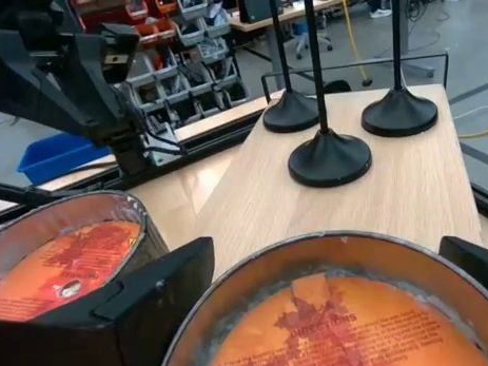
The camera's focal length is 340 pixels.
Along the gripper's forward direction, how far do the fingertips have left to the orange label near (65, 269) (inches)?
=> 0.6
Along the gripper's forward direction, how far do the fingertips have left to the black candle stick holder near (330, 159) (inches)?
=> 6.7
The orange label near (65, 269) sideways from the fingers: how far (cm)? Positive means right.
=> -9.8
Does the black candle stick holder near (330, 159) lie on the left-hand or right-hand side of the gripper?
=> right
